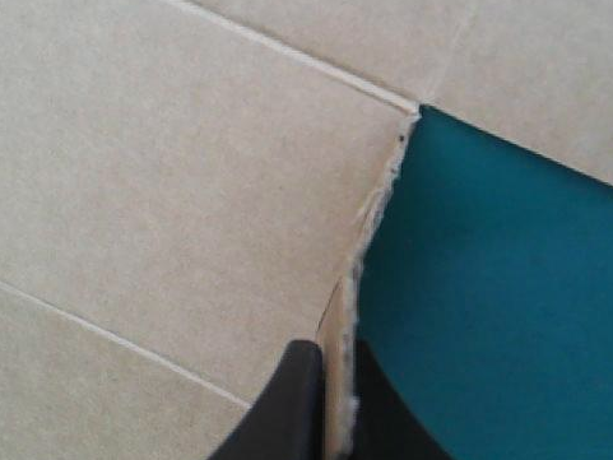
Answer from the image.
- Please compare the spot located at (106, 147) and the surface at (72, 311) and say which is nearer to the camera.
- the spot located at (106, 147)
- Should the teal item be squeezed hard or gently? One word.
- Gently
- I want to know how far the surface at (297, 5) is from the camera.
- 0.133 m
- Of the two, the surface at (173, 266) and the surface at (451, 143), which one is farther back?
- the surface at (173, 266)
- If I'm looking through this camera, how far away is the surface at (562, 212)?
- 0.133 m
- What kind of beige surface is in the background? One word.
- Tile
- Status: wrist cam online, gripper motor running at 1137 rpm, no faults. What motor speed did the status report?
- The gripper motor is running at 1137 rpm.
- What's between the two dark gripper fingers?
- The worn, brownish edge of the teal-sided piece is between the fingers.
